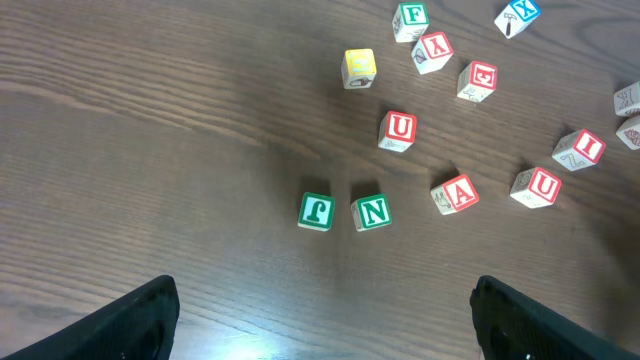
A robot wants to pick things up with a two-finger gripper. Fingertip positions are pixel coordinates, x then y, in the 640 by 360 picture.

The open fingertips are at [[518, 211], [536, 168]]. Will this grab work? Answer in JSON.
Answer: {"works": true}

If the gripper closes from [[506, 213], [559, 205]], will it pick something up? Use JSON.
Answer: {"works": false, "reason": "slips"}

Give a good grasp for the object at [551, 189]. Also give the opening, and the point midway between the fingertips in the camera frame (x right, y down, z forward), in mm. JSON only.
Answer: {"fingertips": [[524, 221], [531, 160]], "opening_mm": 71, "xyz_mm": [225, 10, 352]}

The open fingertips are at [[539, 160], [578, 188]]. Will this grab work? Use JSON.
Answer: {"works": false, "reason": "misses"}

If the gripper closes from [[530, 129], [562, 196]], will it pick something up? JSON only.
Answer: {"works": false, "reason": "misses"}

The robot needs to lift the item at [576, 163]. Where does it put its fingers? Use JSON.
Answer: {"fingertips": [[557, 120], [591, 185]]}

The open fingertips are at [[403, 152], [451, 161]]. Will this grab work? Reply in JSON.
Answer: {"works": false, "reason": "finger_hits_object"}

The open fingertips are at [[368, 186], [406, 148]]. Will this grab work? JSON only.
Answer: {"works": false, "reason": "finger_hits_object"}

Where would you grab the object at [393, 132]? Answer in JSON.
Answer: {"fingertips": [[369, 131], [417, 139]]}

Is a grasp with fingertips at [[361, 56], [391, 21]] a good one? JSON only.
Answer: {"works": false, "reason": "finger_hits_object"}

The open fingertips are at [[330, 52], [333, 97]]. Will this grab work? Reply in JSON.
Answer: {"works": false, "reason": "slips"}

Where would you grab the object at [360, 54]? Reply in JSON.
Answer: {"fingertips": [[332, 74], [378, 73]]}

